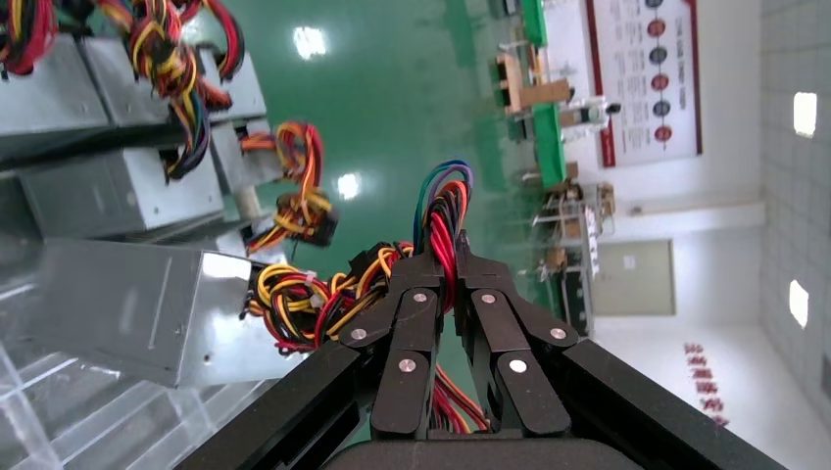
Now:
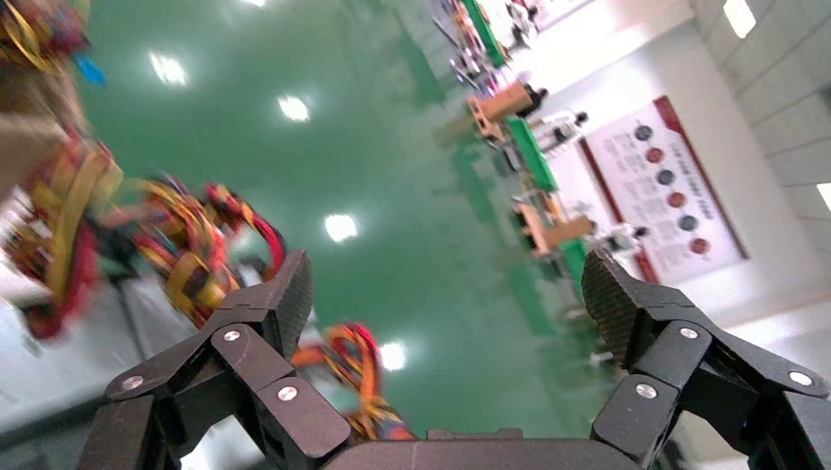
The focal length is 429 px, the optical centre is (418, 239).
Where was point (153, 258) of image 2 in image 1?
[115, 15]
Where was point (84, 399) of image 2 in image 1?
[58, 135]
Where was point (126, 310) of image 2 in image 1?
[88, 66]
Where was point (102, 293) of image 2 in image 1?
[62, 42]
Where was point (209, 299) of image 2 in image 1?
[172, 73]
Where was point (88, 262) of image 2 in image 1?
[45, 6]
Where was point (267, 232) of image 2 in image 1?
[224, 18]
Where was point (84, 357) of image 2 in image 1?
[53, 99]
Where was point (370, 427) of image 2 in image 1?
[307, 210]
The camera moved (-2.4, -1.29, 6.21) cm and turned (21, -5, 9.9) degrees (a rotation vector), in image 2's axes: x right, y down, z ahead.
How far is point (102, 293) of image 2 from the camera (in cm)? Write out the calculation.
Match in image 1: (62, 42)
Lens distortion: small
Without the rotation = (62, 42) rotated by (-21, 5, -9.9) degrees = (129, 269)
Disparity in x = 129 - 102 = 27 px
Pixels from centre = 129 - 418 = -289 px
Depth = (focal length · move right - pixels from centre · move ahead) / disparity = (429 · (-2.4) - (-289) · 6.21) / 27 = (-1029.6 - (-1794.69)) / 27 = 765.09 / 27 = 28.3 cm
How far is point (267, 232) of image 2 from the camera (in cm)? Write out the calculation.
Match in image 1: (224, 18)
Lens distortion: small
Without the rotation = (224, 18) rotated by (-21, 5, -9.9) degrees = (265, 223)
Disparity in y = 223 - 232 = -9 px, too small to triangulate
Depth by eye ≈ 43.0 cm
